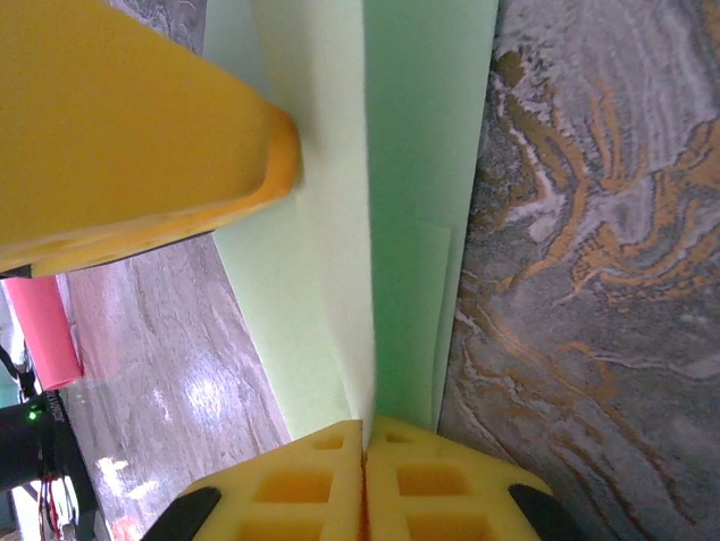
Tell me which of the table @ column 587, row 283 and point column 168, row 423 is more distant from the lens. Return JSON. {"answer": "point column 168, row 423"}
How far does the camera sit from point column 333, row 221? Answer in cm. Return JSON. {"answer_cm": 9.9}
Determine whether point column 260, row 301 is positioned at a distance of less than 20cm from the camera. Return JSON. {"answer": true}
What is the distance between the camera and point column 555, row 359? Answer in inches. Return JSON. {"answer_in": 2.7}
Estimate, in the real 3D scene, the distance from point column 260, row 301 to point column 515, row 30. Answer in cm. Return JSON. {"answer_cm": 9.1}
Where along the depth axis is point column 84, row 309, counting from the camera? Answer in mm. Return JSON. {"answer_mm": 275}
